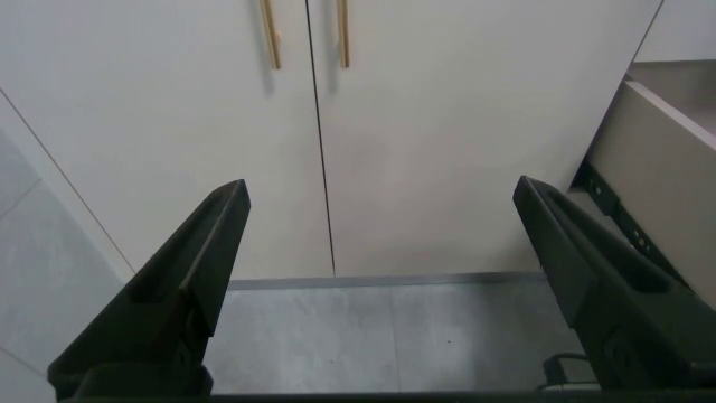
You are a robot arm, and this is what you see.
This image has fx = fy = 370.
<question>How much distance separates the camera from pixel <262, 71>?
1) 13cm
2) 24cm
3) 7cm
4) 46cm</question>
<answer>4</answer>
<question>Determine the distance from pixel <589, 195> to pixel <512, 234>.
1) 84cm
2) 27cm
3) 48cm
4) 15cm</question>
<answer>4</answer>
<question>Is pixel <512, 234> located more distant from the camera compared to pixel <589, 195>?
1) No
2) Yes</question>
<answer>2</answer>
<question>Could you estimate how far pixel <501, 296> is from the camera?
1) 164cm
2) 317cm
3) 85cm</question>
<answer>3</answer>
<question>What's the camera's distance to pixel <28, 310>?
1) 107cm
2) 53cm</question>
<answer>2</answer>
